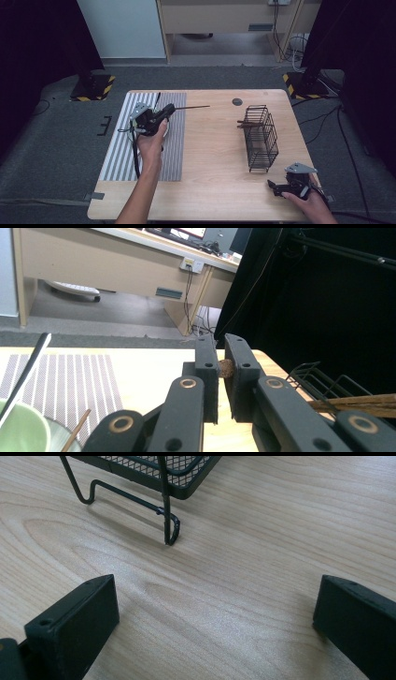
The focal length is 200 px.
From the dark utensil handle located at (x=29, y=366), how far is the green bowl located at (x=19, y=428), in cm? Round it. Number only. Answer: 6
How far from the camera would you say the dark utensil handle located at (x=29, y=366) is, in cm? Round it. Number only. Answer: 20
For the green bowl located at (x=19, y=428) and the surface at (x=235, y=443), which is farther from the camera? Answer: surface at (x=235, y=443)
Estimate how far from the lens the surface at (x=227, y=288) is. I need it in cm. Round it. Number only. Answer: 178
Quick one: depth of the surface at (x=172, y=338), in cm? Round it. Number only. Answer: 176
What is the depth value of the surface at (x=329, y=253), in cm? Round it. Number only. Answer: 120
